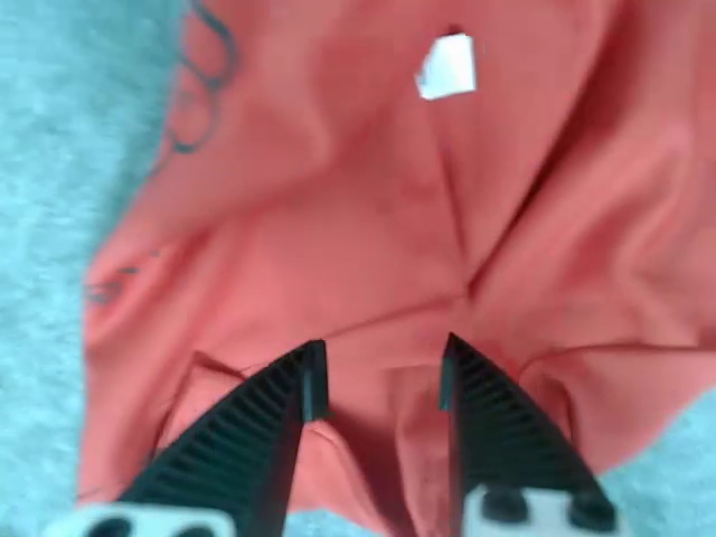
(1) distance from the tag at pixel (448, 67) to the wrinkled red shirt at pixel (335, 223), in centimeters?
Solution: Roughly 5.6 centimeters.
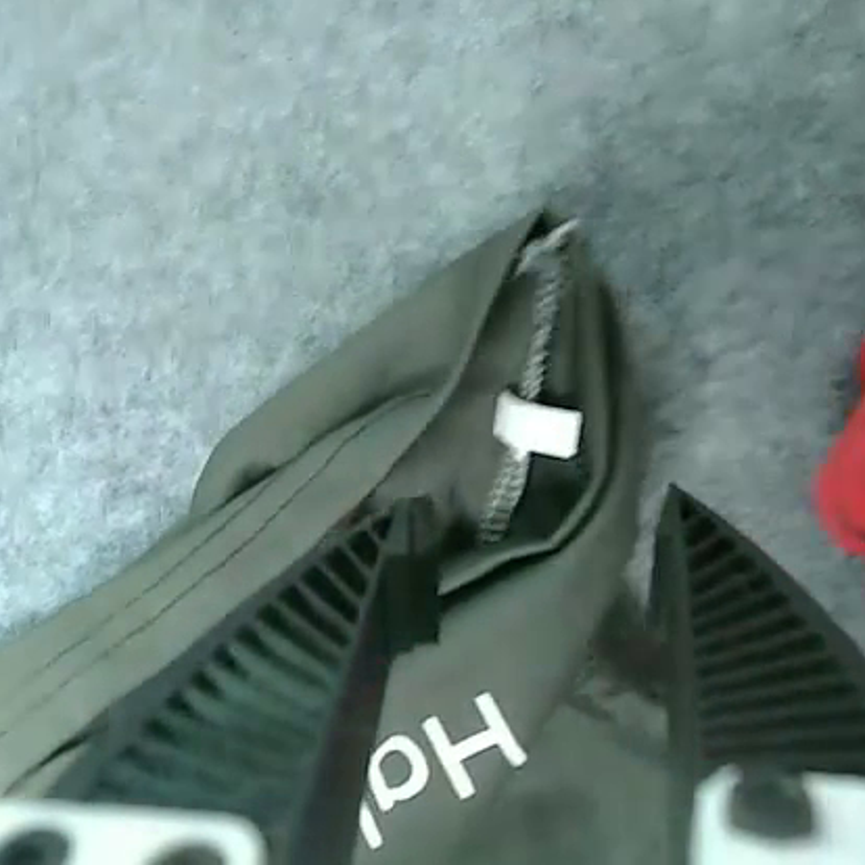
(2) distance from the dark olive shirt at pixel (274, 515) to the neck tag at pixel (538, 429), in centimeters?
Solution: Roughly 6.4 centimeters.
